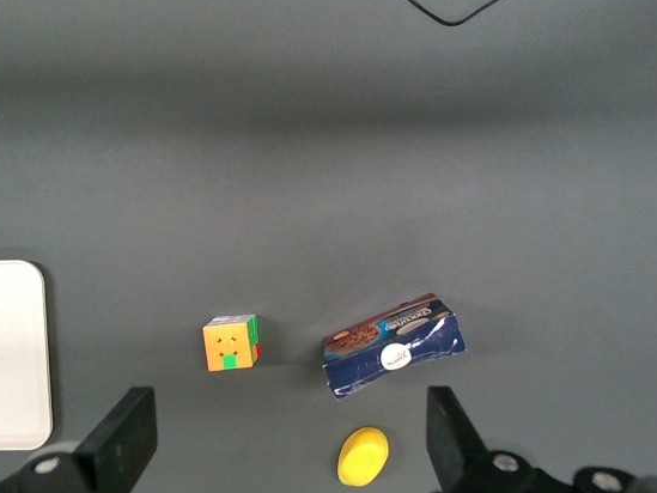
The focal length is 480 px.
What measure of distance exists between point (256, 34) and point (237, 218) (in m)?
0.24

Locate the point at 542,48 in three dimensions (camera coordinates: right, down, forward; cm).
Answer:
(26.8, -24.9, 59.9)

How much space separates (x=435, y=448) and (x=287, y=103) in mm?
535

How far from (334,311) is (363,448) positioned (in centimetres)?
17.4

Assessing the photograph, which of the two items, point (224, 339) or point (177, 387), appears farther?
point (177, 387)

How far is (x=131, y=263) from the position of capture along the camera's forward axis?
2.046 feet

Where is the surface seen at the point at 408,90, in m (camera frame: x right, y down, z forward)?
(0.102, -0.200, 0.603)

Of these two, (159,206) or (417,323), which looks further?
(159,206)

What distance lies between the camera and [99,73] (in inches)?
23.77

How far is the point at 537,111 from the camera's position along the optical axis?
605 mm

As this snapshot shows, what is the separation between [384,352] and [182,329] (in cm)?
27.7

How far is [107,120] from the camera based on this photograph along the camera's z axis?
60.8 cm

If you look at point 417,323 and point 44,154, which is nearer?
point 417,323

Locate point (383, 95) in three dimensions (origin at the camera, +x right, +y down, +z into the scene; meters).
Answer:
(0.070, -0.194, 0.604)

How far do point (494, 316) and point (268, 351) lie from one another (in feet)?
0.98

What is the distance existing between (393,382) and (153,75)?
50.8 centimetres

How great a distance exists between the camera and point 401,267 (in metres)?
0.62

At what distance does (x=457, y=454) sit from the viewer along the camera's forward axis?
110 millimetres

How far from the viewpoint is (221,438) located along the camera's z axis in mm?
646

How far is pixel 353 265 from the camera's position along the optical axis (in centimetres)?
62.3

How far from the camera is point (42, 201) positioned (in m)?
0.62
